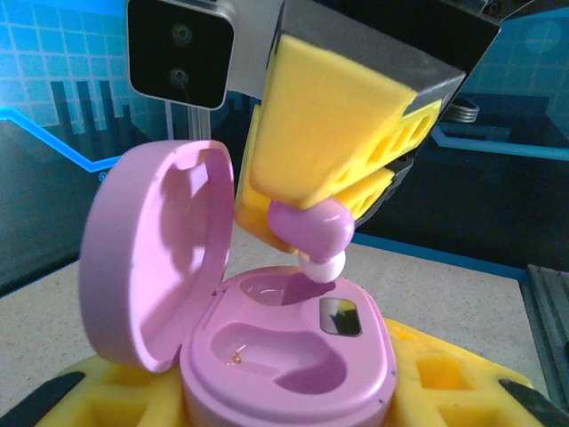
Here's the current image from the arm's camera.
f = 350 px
**Question:** How far are the light purple earbud at [311, 227] and the open light purple charging case at [284, 356] from each other? Reply in plain English.
**Answer:** About 2.8 cm apart.

**Question:** From the camera, how far is point [290, 239]? Reply in plain English.
**Answer:** The camera is 8.1 cm from point [290, 239].

**Question:** From the camera, how far is the light purple earbud at [311, 227]? Reply in plain English.
**Answer:** About 7.8 cm.

